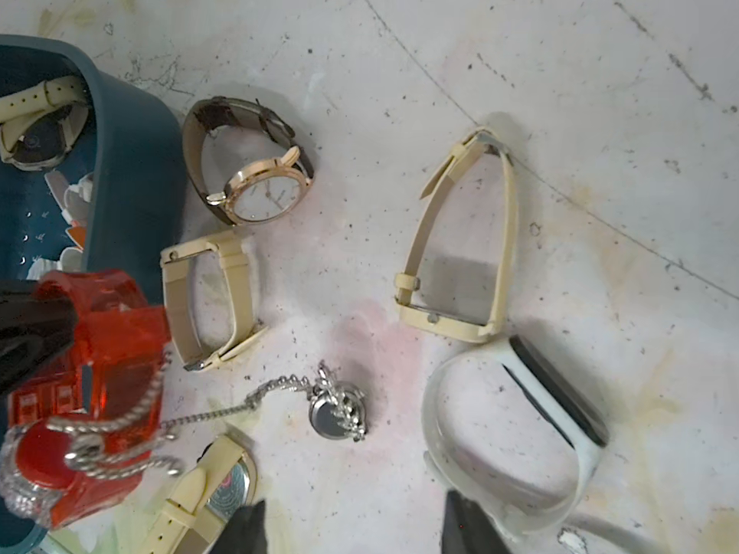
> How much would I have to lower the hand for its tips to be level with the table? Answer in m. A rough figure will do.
0.13
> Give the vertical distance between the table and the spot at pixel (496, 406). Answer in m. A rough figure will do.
0.00
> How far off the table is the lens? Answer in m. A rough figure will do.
0.22
